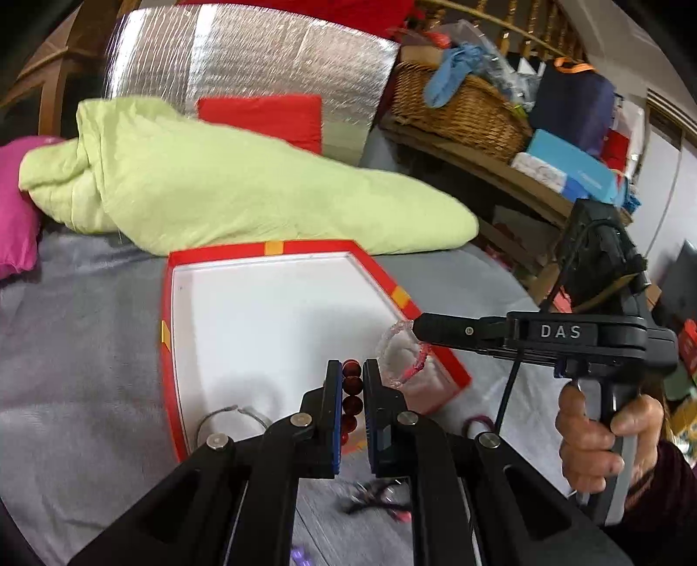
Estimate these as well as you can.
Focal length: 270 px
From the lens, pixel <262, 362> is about 231 millimetres away.
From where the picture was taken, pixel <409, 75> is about 608 millimetres away.
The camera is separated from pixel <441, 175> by 1023 millimetres.
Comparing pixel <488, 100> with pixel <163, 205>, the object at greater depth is pixel <488, 100>.
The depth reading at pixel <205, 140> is 276 millimetres.
